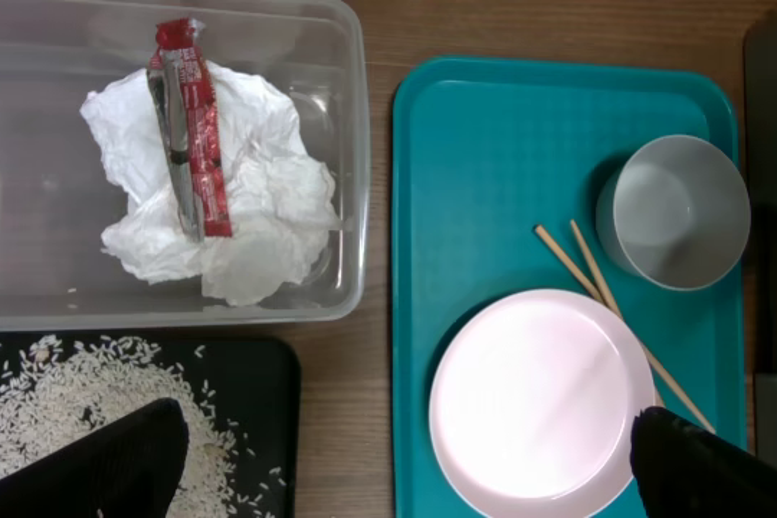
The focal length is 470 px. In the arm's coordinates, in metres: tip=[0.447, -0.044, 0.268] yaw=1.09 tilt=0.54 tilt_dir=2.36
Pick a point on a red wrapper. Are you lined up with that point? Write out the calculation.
Red wrapper: pixel (177, 51)
Going straight down, the gripper lands at: (349, 322)
Gap right in the image ≈ -0.099 m
Gap up in the image ≈ 0.154 m
Image right, in the arm's axes = (cos(yaw), sin(yaw)) = (cos(1.09), sin(1.09)) = (0.462, 0.887)
Image up, in the arm's axes = (-sin(yaw), cos(yaw)) = (-0.887, 0.462)
Move = gap right · image right + gap up · image up = -0.099 · (0.462, 0.887) + 0.154 · (-0.887, 0.462) = (-0.182, -0.017) m
New position = tip + move = (0.447, -0.044) + (-0.182, -0.017) = (0.265, -0.061) m
Distance to move = √((-0.182)² + (-0.017)²) = 0.183 m
Lined up (within 0.02 m)? 0.183 ≥ 0.02, so no
